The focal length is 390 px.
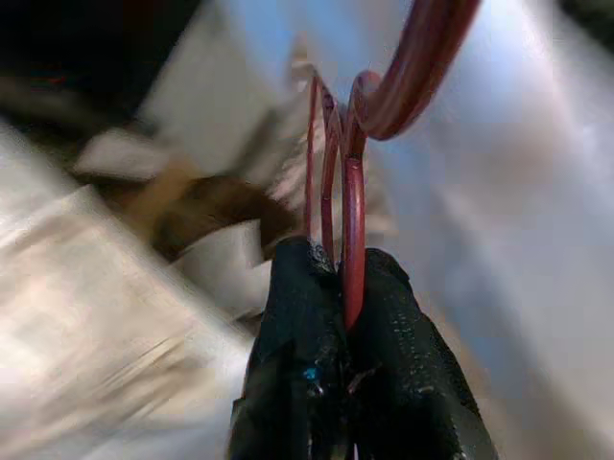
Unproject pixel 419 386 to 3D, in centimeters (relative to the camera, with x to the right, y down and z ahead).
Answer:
(1.7, 2.3, 5.7)

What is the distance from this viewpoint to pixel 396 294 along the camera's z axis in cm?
7.0

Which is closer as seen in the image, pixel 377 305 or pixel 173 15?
pixel 377 305

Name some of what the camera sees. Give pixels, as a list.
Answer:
- red hanger (350, 193)

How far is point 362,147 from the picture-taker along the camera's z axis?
0.259ft

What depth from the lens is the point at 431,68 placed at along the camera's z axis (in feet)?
0.199

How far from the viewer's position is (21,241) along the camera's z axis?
32.6 cm

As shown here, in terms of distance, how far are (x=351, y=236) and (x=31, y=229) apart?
1.195 ft

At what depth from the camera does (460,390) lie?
0.060 m

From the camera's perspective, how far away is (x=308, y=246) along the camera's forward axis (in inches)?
3.20

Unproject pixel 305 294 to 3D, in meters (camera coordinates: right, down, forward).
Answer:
(0.000, 0.011, 0.068)

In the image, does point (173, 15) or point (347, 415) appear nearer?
point (347, 415)

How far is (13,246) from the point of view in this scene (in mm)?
318

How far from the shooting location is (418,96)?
0.062 meters

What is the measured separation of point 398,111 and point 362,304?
3.4 centimetres
